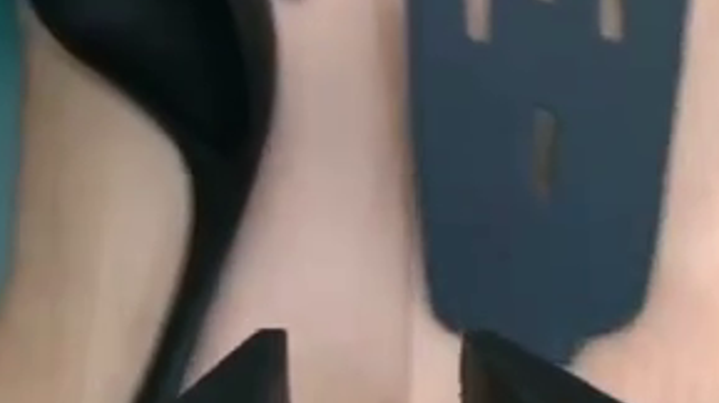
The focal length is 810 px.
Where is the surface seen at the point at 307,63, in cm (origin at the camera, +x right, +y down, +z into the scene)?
(-1.7, -4.4, 25.9)

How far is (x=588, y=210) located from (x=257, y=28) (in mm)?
105

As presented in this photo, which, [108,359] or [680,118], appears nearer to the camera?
[108,359]

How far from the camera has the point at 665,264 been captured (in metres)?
0.247

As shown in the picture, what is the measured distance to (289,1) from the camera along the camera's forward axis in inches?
10.44

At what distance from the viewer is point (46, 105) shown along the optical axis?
9.91 inches

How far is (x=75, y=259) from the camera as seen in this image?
0.239 meters

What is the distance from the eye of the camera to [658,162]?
9.24 inches

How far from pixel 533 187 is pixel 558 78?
0.031 metres

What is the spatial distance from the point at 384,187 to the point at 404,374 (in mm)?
57

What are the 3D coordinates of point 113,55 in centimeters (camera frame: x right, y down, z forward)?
(-7.2, -4.2, 23.2)

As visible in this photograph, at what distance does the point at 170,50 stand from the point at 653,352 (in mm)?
164

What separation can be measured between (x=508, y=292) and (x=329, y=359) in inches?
2.16

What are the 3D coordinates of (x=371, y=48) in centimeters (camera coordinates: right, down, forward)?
(0.4, -4.9, 26.2)

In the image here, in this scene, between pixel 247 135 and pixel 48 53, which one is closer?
pixel 247 135

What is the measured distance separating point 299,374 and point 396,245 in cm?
4.8

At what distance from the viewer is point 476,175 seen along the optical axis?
0.231m

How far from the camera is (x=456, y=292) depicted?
0.230 m

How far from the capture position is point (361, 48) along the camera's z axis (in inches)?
10.30

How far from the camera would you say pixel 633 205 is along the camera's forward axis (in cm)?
23.4
